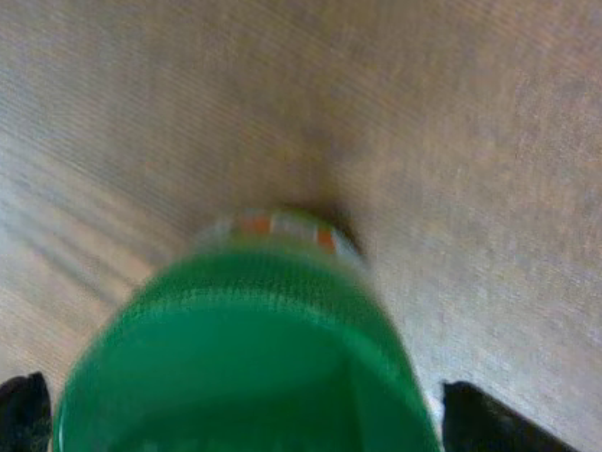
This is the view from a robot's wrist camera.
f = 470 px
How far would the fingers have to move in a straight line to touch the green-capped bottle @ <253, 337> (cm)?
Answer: 2.9
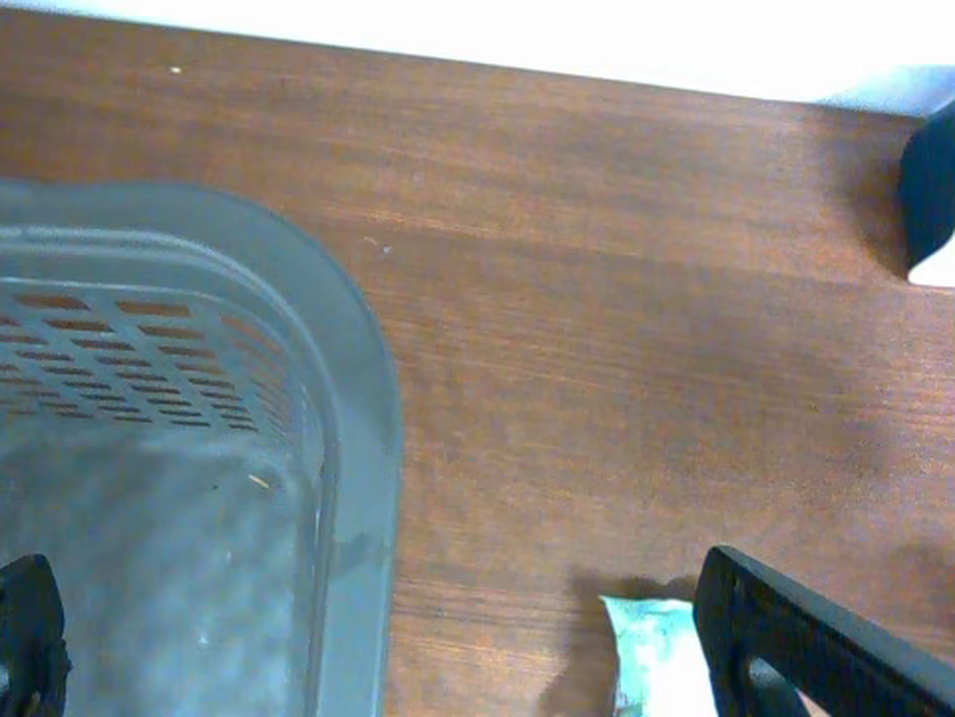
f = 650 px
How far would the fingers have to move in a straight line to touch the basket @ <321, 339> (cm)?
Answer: 8.7
